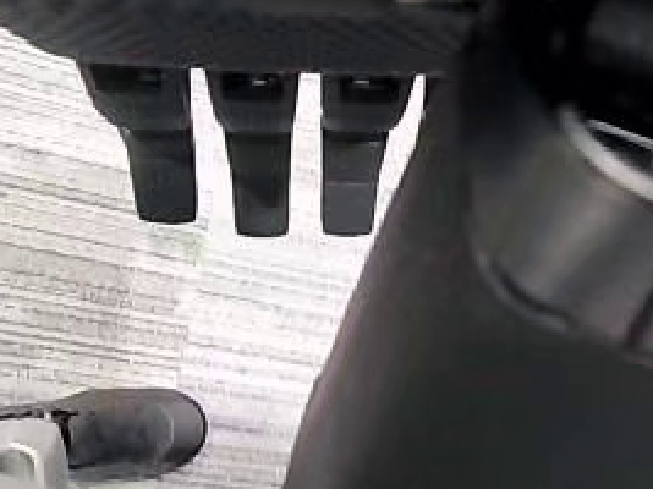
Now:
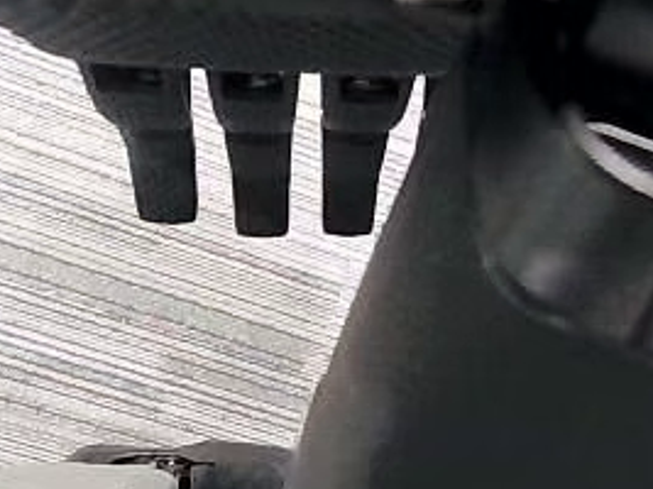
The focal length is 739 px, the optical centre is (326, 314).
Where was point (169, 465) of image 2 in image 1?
[47, 417]
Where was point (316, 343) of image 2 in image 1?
[188, 289]
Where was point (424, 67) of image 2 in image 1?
on the gripper
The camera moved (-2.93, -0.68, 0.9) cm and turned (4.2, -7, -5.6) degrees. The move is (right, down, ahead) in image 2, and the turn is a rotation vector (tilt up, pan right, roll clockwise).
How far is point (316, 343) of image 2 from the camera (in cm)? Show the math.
Match in image 1: (188, 289)
Lens distortion: small
With the camera's turn undone = (188, 289) rotated by (-4.2, 7, 5.6) degrees = (280, 334)
Shift in x = 280 - 316 = -36 px
Pixels from centre = 280 - 326 = -46 px
Depth = (focal length · move right - pixels from centre · move ahead) / shift = (739 · (-2.93) - (-46) · 0.9) / (-36) = (-2165.27 - (-41.4)) / (-36) = -2123.87 / (-36) = 59.0 cm
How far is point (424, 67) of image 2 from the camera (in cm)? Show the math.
Match in image 1: it moves with the camera, so can't triangulate
Estimated depth ≈ 6.3 cm
